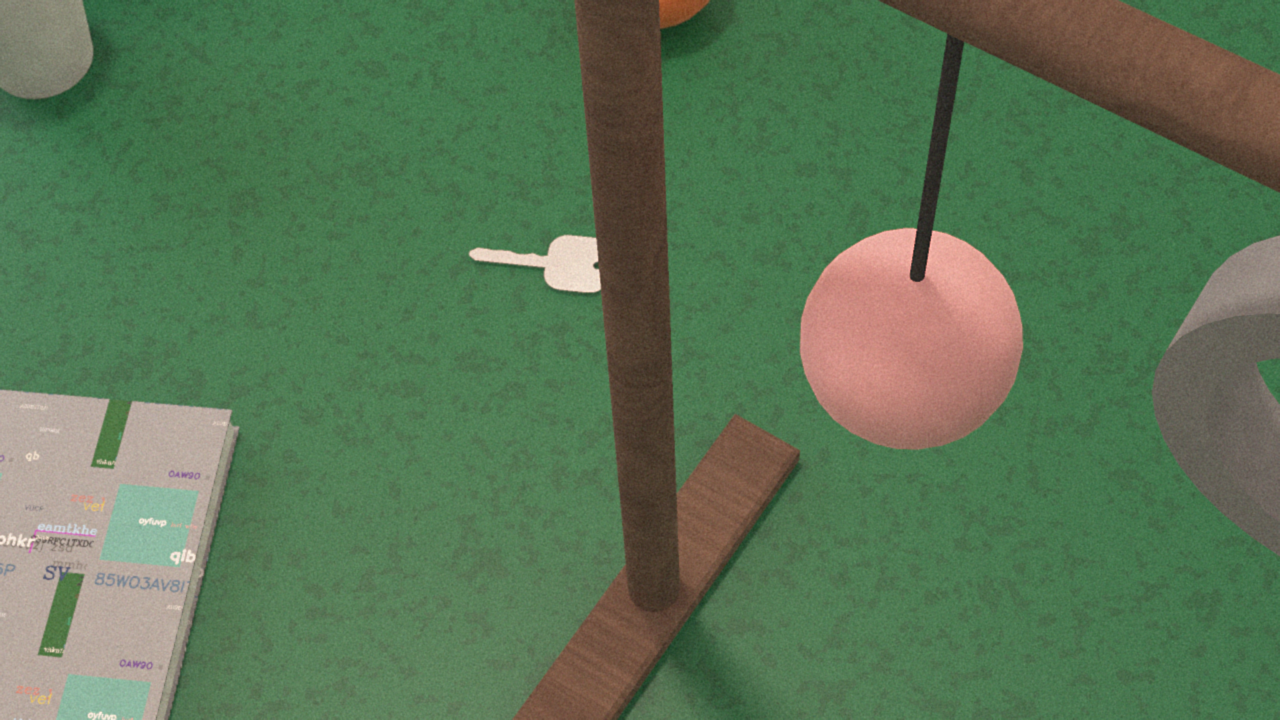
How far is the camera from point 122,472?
2.563ft

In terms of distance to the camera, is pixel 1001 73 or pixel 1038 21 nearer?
pixel 1038 21

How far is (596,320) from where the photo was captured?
2.712 ft

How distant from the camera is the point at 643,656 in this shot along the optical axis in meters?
0.740

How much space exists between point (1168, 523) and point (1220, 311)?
365mm

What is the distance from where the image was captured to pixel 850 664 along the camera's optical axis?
748mm

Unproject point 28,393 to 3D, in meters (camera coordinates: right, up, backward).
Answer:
(-0.243, -0.013, -0.800)

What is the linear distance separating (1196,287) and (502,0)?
1.089 ft

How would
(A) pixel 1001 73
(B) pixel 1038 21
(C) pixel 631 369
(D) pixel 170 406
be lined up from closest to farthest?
(B) pixel 1038 21 < (C) pixel 631 369 < (D) pixel 170 406 < (A) pixel 1001 73

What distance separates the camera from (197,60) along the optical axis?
2.959 ft

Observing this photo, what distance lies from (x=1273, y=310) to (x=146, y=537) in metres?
0.484

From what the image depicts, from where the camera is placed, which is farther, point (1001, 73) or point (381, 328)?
point (1001, 73)

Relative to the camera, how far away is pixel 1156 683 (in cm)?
74.1

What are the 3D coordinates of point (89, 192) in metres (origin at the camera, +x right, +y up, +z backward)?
(-0.237, 0.072, -0.867)

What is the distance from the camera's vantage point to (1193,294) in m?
0.824

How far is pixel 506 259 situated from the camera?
33.07 inches

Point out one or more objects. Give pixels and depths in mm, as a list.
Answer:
- ball [911,340]: 474 mm
